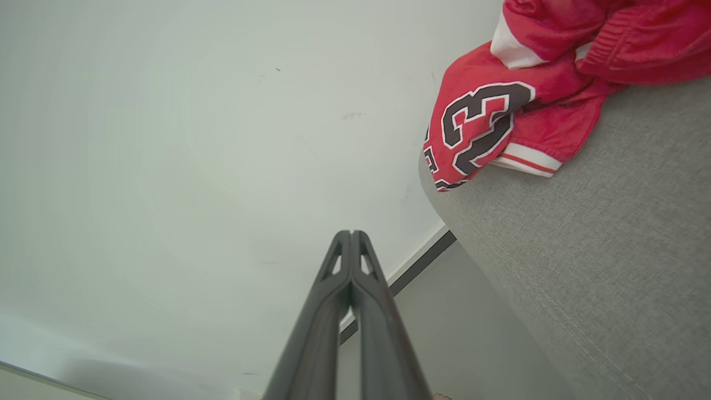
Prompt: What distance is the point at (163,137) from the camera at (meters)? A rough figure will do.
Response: It's about 0.55m away.

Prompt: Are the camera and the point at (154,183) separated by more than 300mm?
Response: Yes.

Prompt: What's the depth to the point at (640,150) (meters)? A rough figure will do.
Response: It's about 0.16m away.

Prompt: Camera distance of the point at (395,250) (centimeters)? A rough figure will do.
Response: Approximately 75cm.

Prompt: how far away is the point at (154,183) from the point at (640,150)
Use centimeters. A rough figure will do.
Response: roughly 77cm

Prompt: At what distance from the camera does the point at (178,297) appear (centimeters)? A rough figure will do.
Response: 76cm from the camera.

